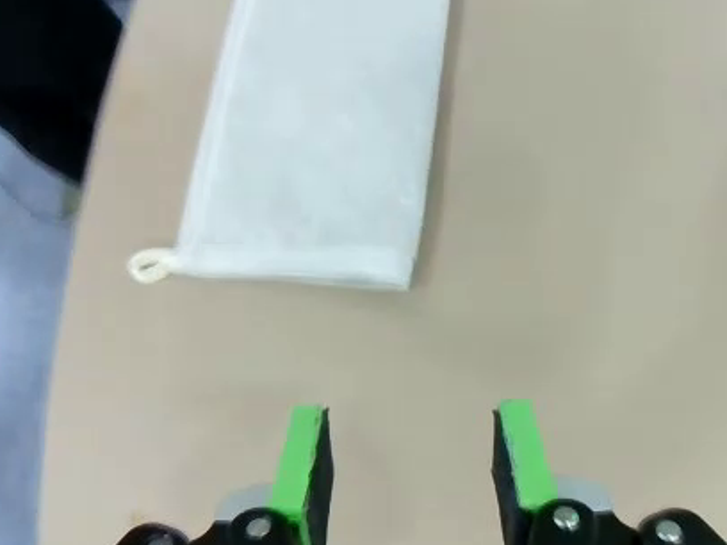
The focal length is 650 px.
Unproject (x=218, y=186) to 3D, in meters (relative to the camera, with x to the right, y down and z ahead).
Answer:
(-0.108, -0.064, 0.471)

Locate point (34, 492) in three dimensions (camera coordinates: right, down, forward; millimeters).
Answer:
(-862, 567, 1472)

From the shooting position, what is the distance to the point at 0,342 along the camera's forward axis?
1.62 meters

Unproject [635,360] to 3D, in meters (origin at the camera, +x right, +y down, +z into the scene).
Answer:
(0.161, 0.053, 0.361)

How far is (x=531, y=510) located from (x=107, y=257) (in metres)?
0.44

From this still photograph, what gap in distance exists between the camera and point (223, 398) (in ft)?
1.41

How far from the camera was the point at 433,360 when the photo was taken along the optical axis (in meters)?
0.40

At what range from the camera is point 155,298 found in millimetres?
463

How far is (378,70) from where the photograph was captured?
458 mm

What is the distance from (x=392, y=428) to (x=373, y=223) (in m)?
0.13

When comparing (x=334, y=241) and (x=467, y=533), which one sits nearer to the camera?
(x=467, y=533)

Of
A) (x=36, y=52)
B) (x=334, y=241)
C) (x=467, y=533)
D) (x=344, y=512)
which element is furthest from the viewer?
(x=36, y=52)

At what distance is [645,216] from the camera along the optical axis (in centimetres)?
38.0

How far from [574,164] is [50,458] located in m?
0.44

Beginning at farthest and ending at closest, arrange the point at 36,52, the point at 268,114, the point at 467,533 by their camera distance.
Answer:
the point at 36,52 → the point at 268,114 → the point at 467,533

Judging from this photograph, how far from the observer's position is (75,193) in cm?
166.0

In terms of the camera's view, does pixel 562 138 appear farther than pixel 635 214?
Yes

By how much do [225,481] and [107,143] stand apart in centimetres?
29.7

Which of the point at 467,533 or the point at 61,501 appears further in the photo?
the point at 61,501

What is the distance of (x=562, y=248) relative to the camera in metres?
0.39

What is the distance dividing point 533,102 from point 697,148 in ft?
0.38

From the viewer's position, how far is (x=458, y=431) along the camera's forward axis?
1.248 feet

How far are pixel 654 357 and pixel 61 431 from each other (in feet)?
1.41
